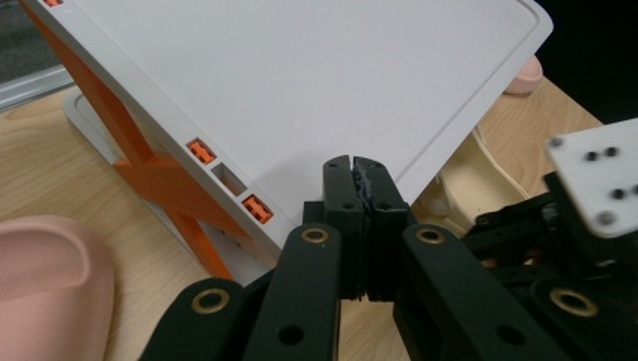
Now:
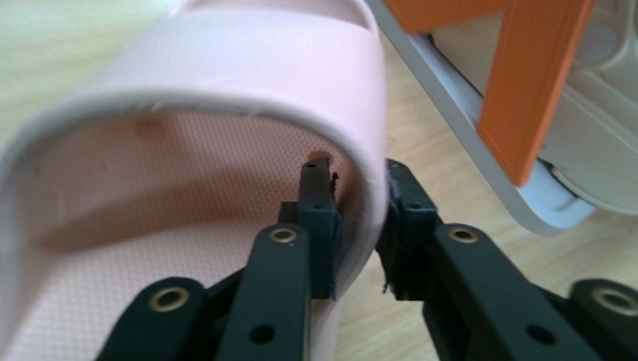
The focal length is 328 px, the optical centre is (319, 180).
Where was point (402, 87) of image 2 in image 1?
[149, 238]
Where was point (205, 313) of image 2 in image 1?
on the gripper
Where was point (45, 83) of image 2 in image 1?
out of view
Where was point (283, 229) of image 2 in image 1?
on the gripper
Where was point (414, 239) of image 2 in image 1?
on the gripper
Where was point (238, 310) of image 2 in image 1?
on the gripper
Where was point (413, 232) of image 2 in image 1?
on the gripper
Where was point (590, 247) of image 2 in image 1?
hidden
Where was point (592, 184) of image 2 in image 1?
hidden
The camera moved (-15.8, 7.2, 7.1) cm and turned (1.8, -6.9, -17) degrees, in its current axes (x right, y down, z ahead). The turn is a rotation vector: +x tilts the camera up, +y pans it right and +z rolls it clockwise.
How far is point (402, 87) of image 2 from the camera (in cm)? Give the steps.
Match in image 1: (149, 238)
Lens distortion: small
Corrected for the turn = (149, 238) rotated by (-1.8, 6.9, 17) degrees = (185, 201)
Parallax in x = 185 − 402 = -217 px
Pixels from centre = 185 − 319 = -134 px
Depth = (focal length × move right − pixels from centre × move ahead) ÷ parallax = (328 × (-15.8) − (-134) × 7.1) ÷ (-217) = (-5182.4 − (-951.4)) ÷ (-217) = -4231 ÷ (-217) = 19.5 cm
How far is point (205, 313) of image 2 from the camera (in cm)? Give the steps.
Match in image 1: it moves with the camera, so can't triangulate
Depth by eye ≈ 5.8 cm
